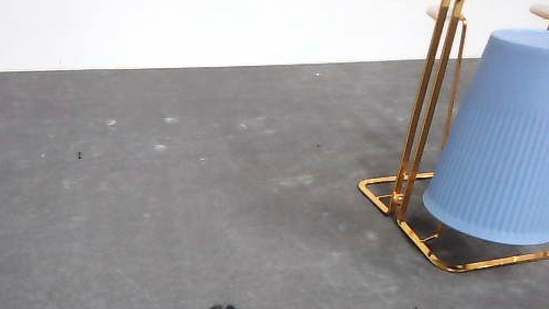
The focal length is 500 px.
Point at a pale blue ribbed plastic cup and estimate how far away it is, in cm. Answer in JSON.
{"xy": [496, 185], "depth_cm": 29.1}
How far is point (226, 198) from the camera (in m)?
0.424
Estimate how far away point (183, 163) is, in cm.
47.7
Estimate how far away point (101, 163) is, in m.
0.473
